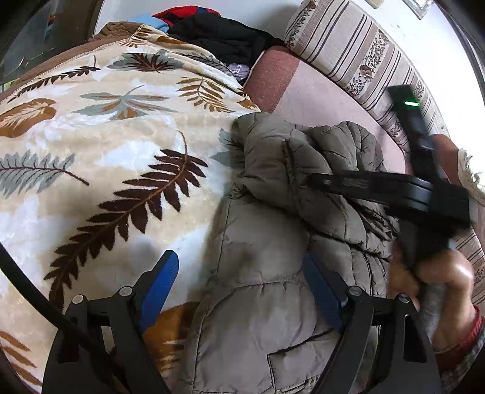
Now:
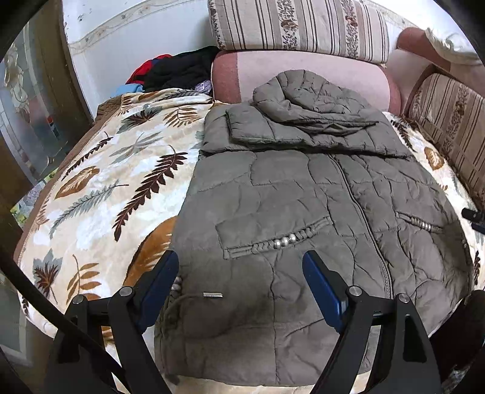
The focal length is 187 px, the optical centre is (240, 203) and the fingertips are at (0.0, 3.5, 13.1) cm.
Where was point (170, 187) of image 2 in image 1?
[169, 230]
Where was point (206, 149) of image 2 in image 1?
[252, 188]
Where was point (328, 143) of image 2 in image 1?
[374, 249]
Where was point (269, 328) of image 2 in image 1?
out of view
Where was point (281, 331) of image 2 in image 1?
out of view
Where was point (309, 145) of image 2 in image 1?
[362, 247]
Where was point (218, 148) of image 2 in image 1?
[270, 198]
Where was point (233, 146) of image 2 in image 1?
[291, 207]
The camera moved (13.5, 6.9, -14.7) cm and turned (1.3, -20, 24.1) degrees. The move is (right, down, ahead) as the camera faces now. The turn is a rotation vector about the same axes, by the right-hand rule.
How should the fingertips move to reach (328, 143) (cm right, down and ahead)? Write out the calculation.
Same point in image 1: (374, 249)
Lens distortion: too large to triangulate
Depth ≈ 29.6 cm
Right of the camera ≈ 15.7 cm
Down from the camera ≈ -10.7 cm
Offset = (right, down, depth) - fingertips = (15.7, -10.7, 29.6) - (0.0, 3.5, 13.1) = (15.7, -14.2, 16.5) cm
Would closing now pinch that exact spot? no
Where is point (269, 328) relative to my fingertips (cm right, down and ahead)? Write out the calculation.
Same point in image 1: out of view, so can't triangulate
Depth ≈ 14.6 cm
Right of the camera ≈ 2.6 cm
Down from the camera ≈ 11.7 cm
Offset = (right, down, depth) - fingertips = (2.6, 11.7, 14.6) - (0.0, 3.5, 13.1) = (2.6, 8.2, 1.5) cm
Would closing now pinch that exact spot? no
